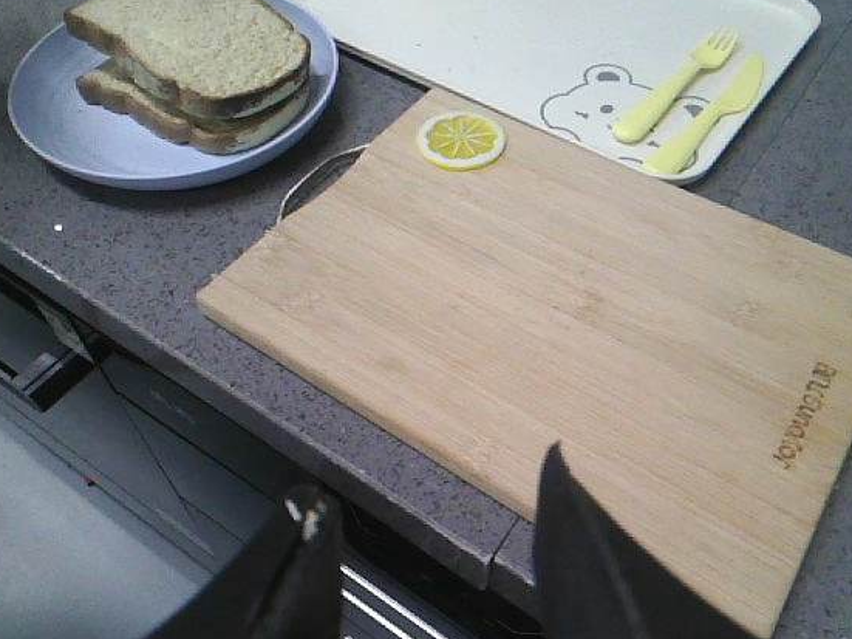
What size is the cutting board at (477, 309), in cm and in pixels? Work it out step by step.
True size ≈ 32.6 cm
Endpoints: (277, 226), (841, 461)
Size in the image = √((841 − 277)² + (461 − 226)²) = 611 px
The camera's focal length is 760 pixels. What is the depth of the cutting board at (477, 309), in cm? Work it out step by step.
Distance from the camera = focal length × true size / size in the image = 760 × 32.6 / 611 = 40.5 cm
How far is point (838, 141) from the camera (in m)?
0.530
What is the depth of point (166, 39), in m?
0.506
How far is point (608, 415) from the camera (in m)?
0.379
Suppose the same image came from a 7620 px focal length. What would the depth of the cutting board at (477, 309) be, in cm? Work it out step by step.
Distance from the camera = focal length × true size / size in the image = 7620 × 32.6 / 611 = 406.6 cm
